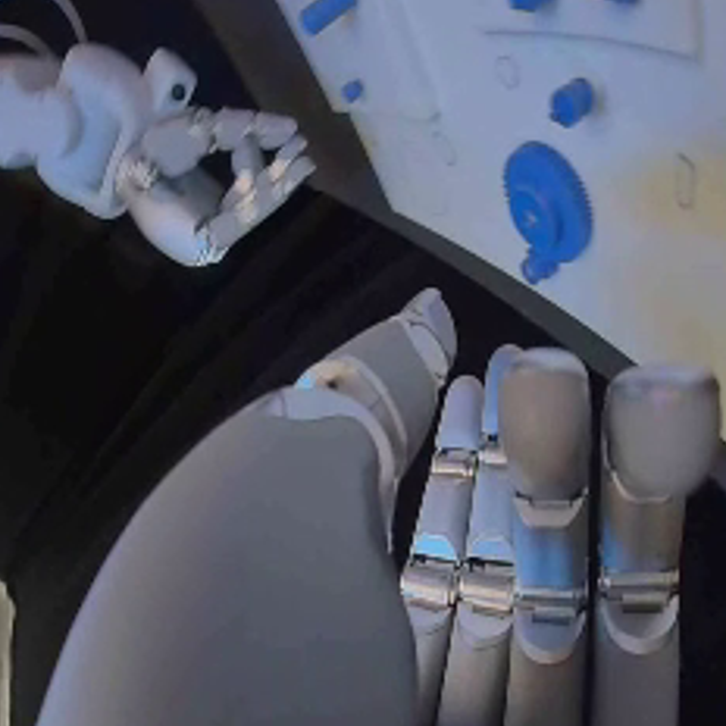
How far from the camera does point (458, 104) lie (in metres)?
0.250

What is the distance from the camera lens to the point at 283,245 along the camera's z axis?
1.032 meters

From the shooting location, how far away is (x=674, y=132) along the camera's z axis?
0.143 m

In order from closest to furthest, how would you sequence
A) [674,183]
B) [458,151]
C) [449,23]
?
[674,183] < [449,23] < [458,151]

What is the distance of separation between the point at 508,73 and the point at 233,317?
2.963ft

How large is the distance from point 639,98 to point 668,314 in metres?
0.101

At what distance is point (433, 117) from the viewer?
0.279m

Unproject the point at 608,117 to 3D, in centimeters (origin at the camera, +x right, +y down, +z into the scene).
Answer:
(10.8, -9.4, 16.8)

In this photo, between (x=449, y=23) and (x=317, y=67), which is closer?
(x=449, y=23)

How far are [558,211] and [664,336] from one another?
0.276 feet

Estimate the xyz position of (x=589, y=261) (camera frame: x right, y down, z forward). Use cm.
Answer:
(13.6, -5.5, 24.0)

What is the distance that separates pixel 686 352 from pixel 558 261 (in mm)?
89

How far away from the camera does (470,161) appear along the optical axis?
0.278 m

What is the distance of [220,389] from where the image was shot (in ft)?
3.065

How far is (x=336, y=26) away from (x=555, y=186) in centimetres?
18.1

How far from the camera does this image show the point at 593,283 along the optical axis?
0.816ft

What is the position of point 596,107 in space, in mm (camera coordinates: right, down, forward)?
(103, -98, 171)

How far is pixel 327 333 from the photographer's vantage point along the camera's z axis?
2.773 ft

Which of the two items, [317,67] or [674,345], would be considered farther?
[317,67]

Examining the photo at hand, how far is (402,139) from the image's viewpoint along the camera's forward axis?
330 mm

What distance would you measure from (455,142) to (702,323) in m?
0.176

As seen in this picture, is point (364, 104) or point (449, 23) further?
point (364, 104)

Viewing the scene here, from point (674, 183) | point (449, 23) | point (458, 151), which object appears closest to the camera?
point (674, 183)
